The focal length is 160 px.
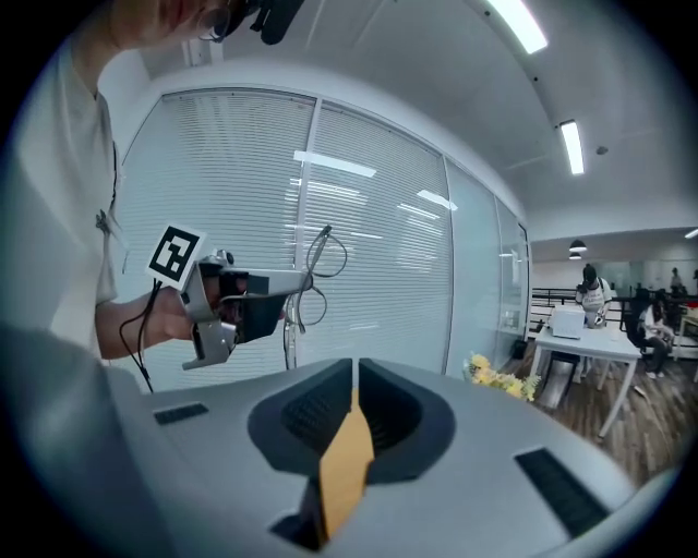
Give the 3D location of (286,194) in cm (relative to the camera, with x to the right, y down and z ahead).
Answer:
(-31.6, -38.7, 68.9)

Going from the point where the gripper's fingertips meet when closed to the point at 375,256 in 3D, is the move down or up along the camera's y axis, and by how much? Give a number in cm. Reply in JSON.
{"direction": "up", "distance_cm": 16.5}

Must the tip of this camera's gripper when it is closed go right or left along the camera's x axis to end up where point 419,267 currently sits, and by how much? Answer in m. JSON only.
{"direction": "right", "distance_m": 0.426}

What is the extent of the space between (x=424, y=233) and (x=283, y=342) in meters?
1.054

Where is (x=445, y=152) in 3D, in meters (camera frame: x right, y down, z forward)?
(0.829, -1.139, 1.165)

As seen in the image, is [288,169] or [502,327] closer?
[288,169]

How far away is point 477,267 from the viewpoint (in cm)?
134.1

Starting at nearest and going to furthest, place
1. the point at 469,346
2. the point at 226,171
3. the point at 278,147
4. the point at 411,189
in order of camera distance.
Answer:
the point at 226,171 → the point at 278,147 → the point at 411,189 → the point at 469,346

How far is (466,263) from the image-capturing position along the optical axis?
1.246 m

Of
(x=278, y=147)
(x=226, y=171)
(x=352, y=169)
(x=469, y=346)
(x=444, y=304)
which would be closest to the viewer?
(x=226, y=171)

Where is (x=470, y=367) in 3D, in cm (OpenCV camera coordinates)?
(30.3, 23.6, 34.4)

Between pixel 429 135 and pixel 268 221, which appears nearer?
pixel 268 221

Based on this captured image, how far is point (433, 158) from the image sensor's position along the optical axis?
113.0 cm

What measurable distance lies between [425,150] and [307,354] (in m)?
1.674

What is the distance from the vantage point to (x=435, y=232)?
3.566 ft

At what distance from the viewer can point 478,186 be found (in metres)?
1.431

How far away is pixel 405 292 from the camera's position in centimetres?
96.3

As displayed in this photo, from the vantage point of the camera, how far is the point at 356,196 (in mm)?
830

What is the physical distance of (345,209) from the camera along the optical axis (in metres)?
0.804

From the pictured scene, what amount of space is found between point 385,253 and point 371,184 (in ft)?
1.336

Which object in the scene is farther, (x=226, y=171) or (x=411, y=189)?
(x=411, y=189)

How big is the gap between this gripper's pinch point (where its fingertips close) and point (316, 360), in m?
0.747

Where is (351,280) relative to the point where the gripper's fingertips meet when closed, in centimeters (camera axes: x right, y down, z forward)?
(-0.5, -3.7, 71.3)

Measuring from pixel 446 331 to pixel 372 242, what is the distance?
92.2 cm

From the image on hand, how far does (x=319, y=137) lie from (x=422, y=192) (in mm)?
763

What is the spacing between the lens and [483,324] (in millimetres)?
1447

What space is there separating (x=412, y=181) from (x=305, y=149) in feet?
2.359
